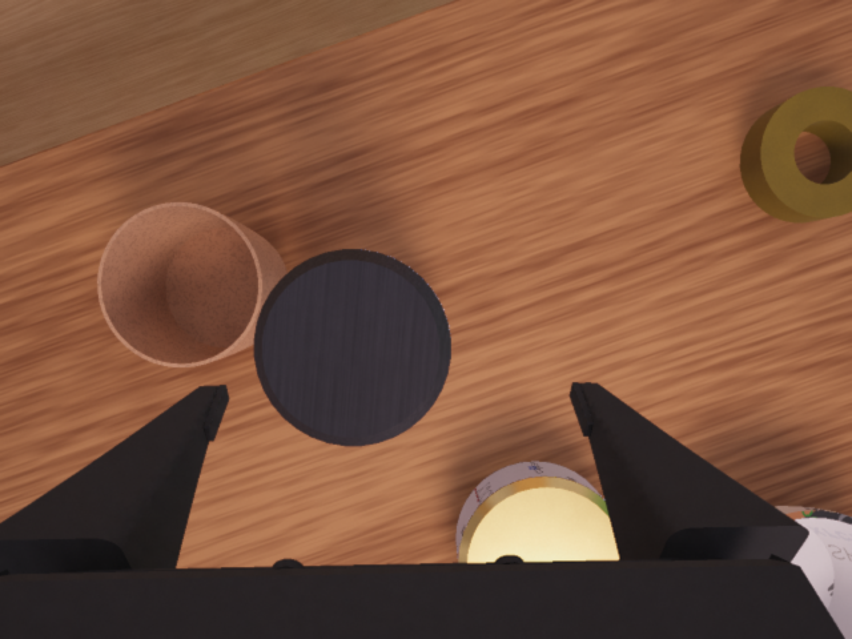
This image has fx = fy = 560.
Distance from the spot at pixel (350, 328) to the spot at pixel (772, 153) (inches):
9.4
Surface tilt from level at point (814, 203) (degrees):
0
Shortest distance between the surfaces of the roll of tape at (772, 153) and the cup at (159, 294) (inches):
9.8
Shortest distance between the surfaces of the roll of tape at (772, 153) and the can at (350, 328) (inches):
7.0
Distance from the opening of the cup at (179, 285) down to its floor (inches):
2.2
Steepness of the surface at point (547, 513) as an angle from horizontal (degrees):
0
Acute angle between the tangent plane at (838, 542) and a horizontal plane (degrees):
68
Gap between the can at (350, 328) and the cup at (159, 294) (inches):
0.7
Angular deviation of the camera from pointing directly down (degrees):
2
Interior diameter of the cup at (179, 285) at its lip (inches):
2.7
